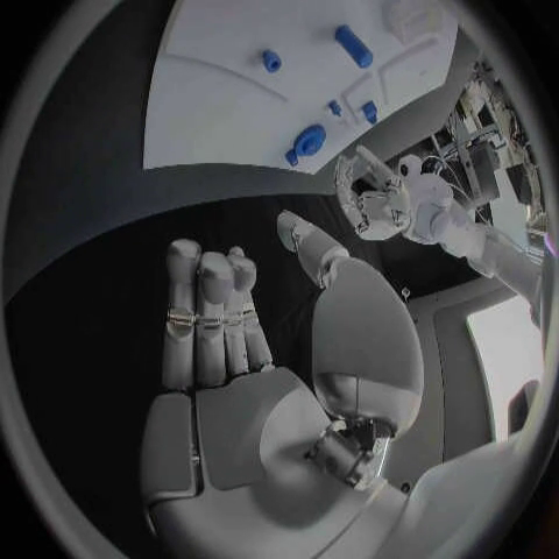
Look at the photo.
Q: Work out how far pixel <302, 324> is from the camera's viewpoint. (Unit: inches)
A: 32.5 in
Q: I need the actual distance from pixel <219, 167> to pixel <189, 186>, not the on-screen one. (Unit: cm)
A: 5.4 cm
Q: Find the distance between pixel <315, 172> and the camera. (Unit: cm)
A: 39.1 cm
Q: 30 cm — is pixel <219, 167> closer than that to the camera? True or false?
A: true
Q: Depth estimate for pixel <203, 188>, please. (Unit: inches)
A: 9.1 in
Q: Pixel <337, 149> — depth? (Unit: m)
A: 0.308 m
